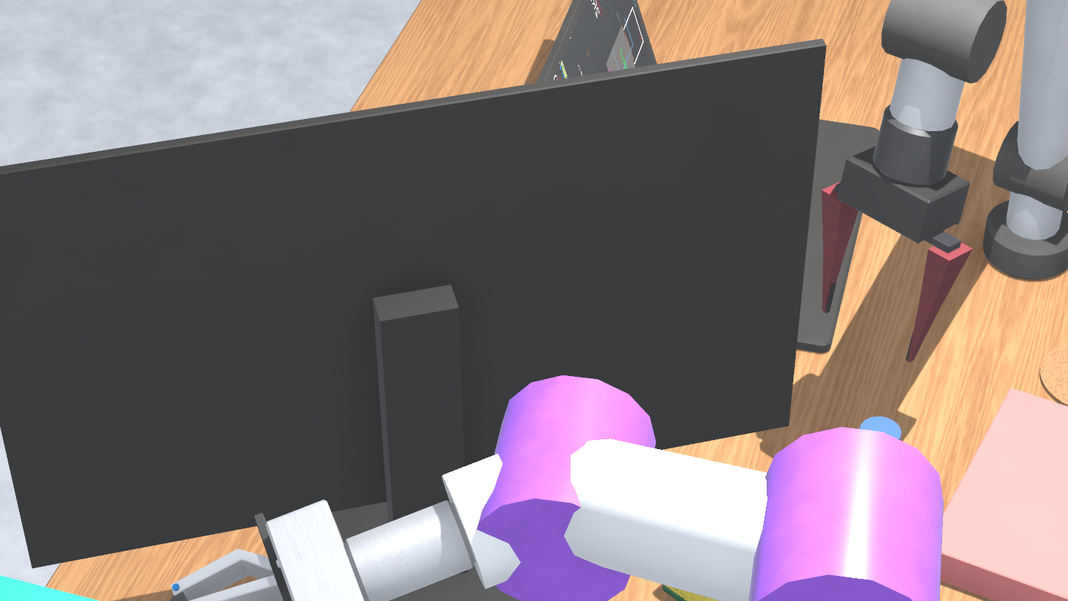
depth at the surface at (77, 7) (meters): 3.6
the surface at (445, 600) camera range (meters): 1.7
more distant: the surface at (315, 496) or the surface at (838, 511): surface at (315, 496)
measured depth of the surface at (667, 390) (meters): 1.7
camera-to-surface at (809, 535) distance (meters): 1.2
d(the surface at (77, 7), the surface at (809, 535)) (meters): 2.6
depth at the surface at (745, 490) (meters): 1.3
